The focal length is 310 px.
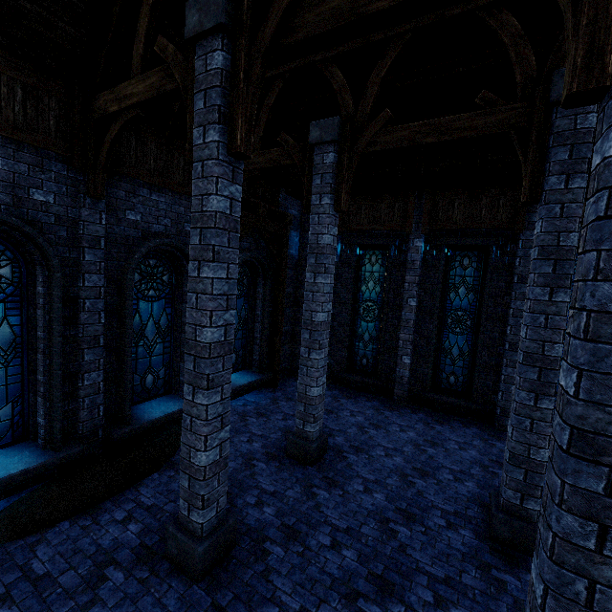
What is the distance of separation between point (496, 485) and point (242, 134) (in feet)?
26.4

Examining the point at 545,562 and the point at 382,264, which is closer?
the point at 545,562

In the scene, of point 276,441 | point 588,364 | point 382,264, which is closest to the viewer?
point 588,364

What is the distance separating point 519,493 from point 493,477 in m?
2.18

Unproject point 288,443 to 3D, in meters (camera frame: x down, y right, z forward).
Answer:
(3.09, -0.40, 6.89)

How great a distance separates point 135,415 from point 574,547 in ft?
25.1

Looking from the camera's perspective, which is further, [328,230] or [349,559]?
[328,230]

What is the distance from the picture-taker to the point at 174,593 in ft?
12.7

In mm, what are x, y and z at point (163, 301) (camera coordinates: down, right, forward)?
(-110, -3639, 7789)

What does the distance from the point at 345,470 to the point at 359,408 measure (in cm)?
340

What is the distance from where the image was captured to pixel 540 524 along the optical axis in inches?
97.9

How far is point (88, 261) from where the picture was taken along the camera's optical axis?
582 cm

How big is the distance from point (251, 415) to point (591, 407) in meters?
8.07

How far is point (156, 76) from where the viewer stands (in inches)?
179

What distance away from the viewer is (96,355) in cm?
612

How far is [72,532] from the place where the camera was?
464 centimetres

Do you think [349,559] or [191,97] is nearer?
[191,97]

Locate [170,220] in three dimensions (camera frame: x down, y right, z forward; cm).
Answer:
(-204, -322, 729)

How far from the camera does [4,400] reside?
17.5 feet

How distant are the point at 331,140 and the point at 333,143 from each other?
0.10 meters

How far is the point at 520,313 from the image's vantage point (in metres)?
8.64

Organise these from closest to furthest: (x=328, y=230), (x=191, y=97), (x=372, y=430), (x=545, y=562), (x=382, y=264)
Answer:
(x=545, y=562)
(x=191, y=97)
(x=328, y=230)
(x=372, y=430)
(x=382, y=264)

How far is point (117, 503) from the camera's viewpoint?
17.2 feet
